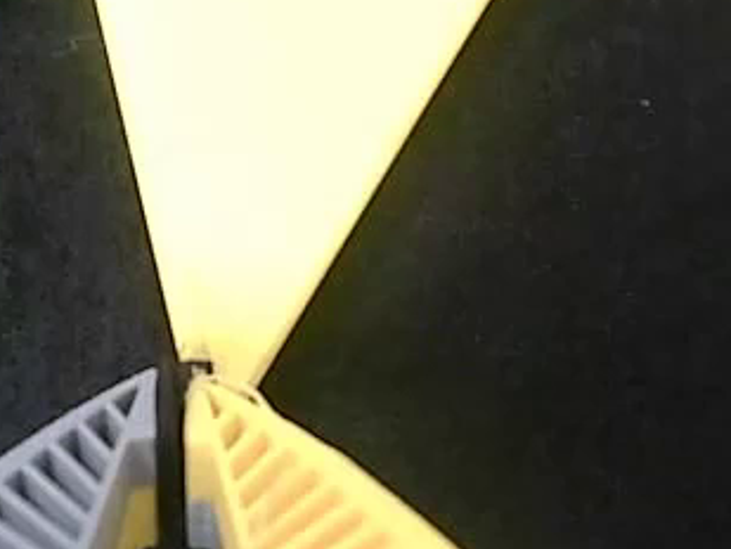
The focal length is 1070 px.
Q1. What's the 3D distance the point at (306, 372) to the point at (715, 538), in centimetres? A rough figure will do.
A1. approx. 5 cm

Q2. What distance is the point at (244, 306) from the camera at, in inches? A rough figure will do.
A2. approx. 5 in

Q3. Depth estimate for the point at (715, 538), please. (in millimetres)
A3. approx. 142 mm

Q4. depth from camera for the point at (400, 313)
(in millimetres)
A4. approx. 139 mm

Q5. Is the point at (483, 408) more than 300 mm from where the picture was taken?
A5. no

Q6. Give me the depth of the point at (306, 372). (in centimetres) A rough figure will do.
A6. approx. 14 cm

